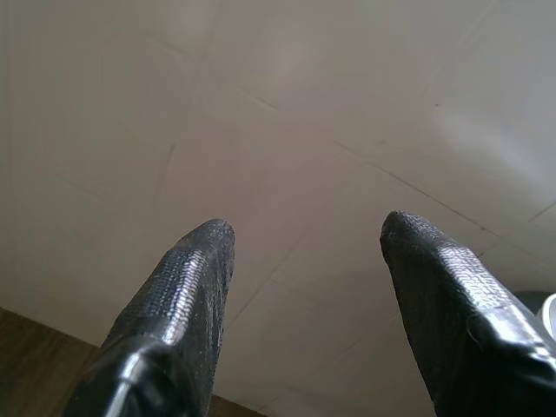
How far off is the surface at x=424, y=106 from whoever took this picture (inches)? I'd say 13.9 inches.
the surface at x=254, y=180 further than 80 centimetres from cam no
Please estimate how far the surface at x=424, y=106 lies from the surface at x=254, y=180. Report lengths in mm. Best guess: 212 millimetres.
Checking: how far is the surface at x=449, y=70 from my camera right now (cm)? Approximately 32.8 centimetres.
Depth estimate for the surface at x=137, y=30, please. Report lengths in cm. Roughly 36.0 centimetres.
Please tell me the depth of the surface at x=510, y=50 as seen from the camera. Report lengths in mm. 310 millimetres from the camera.
